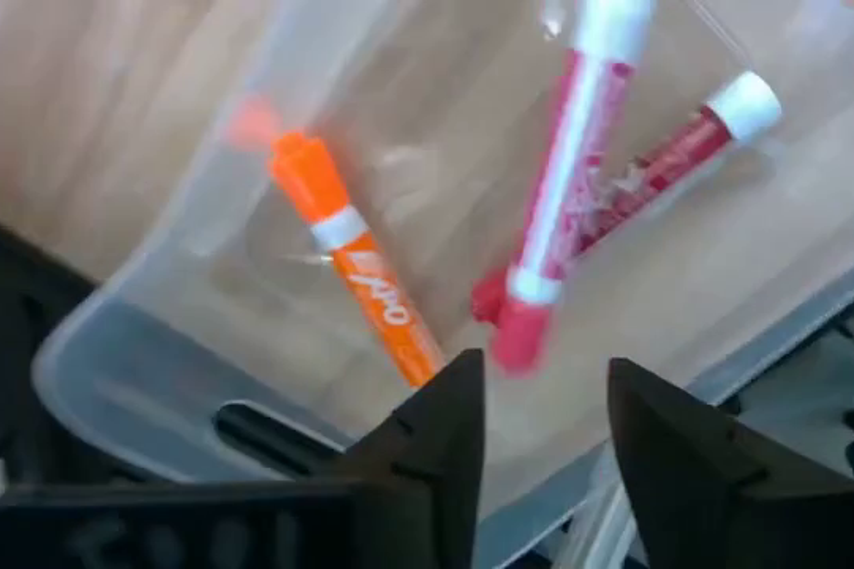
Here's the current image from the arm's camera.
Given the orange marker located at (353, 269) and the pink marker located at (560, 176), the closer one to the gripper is the pink marker.
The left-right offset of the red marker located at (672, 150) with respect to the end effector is 0.044 metres right.
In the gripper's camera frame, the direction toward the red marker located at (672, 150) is up.
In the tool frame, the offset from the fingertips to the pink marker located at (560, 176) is 0.007 metres right, 0.034 metres up and 0.064 metres forward.
